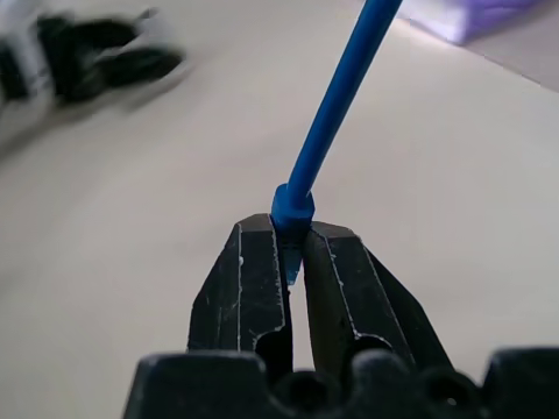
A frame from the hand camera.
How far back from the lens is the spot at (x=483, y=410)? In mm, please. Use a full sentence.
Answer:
The spot at (x=483, y=410) has a depth from the camera of 55 mm.
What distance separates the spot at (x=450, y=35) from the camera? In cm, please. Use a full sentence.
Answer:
Seen from the camera, the spot at (x=450, y=35) lies at a depth of 37.2 cm.
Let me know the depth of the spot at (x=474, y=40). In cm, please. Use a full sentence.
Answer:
The distance between the lens and the spot at (x=474, y=40) is 38.8 cm.
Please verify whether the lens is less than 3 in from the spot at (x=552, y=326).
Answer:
No.
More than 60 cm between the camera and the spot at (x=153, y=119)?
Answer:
No.
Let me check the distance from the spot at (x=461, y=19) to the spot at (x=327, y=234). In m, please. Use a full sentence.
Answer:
The direct distance between the spot at (x=461, y=19) and the spot at (x=327, y=234) works out to 0.329 m.
